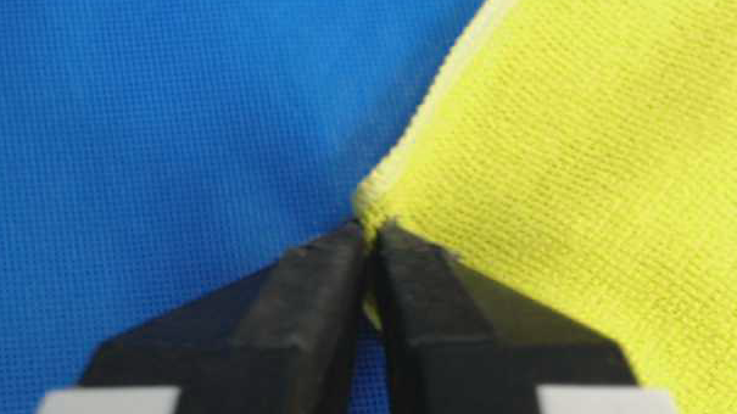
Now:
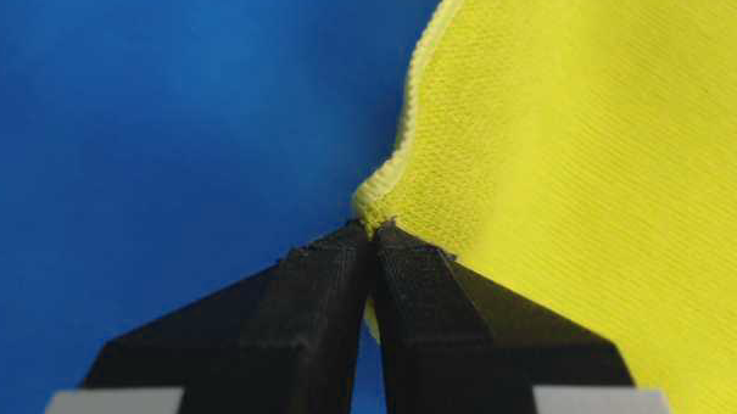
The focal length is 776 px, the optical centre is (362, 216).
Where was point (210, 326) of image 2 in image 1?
on the gripper
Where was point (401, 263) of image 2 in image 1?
on the gripper
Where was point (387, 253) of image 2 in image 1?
on the gripper
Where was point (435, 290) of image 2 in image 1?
on the gripper
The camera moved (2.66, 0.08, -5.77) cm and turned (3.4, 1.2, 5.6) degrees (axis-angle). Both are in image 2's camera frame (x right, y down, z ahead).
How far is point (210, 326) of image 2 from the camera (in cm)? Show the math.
In image 1: it moves with the camera, so can't triangulate
Depth by eye ≈ 8.5 cm
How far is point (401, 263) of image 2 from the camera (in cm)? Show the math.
In image 1: it moves with the camera, so can't triangulate
Depth by eye ≈ 12.1 cm
